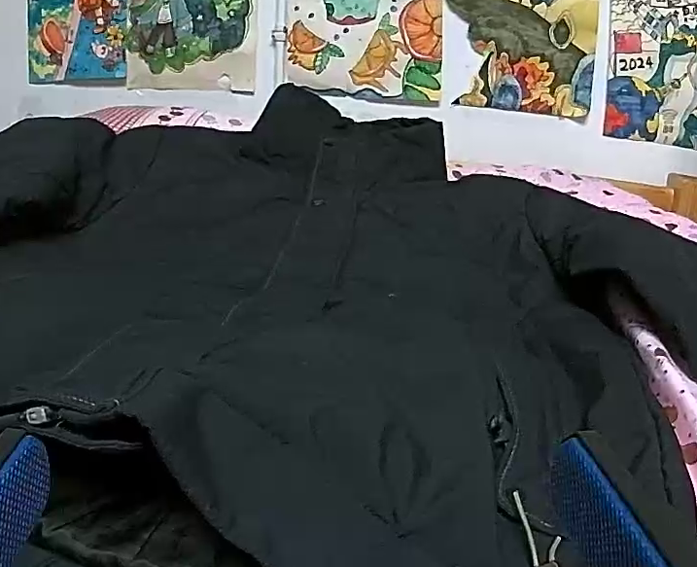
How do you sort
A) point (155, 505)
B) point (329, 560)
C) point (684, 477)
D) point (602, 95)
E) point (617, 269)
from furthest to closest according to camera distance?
1. point (602, 95)
2. point (617, 269)
3. point (684, 477)
4. point (155, 505)
5. point (329, 560)

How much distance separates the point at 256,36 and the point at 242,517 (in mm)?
935

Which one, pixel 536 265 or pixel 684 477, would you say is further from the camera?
pixel 536 265

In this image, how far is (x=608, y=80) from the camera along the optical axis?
0.89 m

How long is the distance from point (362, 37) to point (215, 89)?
0.28m

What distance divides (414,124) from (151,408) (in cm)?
63.1

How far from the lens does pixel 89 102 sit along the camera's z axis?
1.05 meters

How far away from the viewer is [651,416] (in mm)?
282

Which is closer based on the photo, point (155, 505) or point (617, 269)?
point (155, 505)

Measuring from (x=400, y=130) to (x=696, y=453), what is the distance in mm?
543

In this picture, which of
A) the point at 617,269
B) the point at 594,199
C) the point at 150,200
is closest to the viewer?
the point at 617,269

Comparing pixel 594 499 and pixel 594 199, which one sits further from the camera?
pixel 594 199

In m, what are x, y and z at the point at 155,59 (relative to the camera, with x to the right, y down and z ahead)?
(-0.347, -0.407, 0.996)

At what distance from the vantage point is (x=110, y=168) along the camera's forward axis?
62.0cm

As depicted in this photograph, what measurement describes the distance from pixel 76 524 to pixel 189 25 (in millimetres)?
962

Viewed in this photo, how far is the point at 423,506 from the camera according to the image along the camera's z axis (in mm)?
218

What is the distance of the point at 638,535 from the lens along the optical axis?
0.08m

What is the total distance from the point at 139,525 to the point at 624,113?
3.151ft

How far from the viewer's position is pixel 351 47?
94.2cm

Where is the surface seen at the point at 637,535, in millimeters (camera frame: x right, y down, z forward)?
(44, 38, 77)

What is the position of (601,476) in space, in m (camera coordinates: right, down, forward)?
(0.044, 0.033, 0.094)

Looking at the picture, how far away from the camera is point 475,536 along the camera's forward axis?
0.692 ft

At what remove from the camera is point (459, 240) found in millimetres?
572
